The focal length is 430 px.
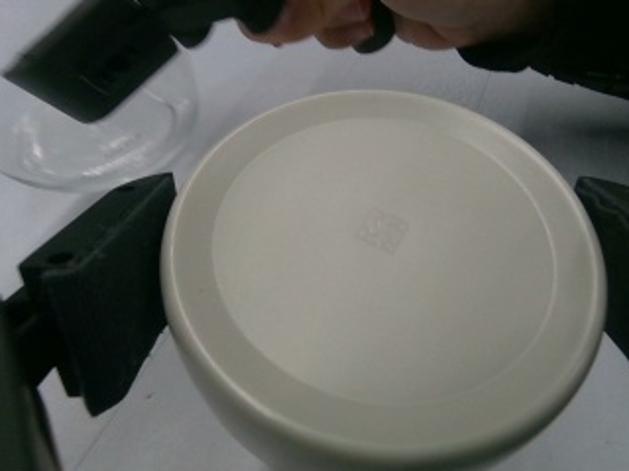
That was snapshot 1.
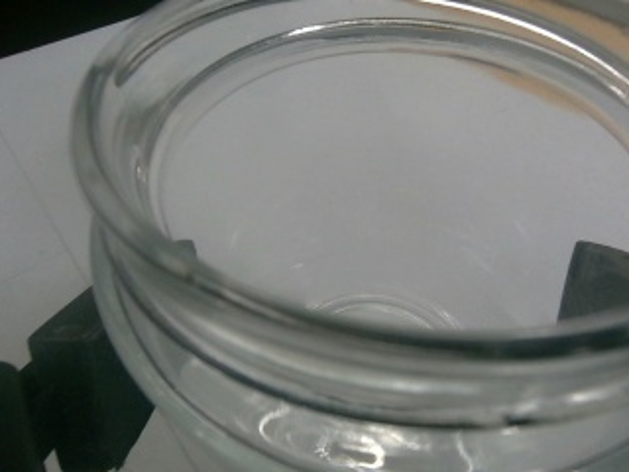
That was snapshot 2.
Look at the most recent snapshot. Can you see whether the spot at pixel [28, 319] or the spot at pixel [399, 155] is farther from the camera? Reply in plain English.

The spot at pixel [399, 155] sits farther back.

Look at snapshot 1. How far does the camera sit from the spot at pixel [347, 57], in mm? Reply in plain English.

The camera is 310mm from the spot at pixel [347, 57].

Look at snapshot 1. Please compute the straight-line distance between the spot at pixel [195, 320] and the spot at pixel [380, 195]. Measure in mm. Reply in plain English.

Around 39mm.

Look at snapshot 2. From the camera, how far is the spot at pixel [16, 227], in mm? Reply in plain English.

I'd say 245mm.

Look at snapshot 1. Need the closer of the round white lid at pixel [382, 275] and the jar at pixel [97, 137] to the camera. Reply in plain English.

Looks like the round white lid.

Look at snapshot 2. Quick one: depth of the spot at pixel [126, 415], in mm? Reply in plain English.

68mm from the camera.

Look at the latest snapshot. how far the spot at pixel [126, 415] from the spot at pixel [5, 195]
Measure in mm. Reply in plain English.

252mm or so.

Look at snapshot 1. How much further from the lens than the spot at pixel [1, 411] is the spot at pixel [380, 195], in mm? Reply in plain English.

I'd say 32mm.

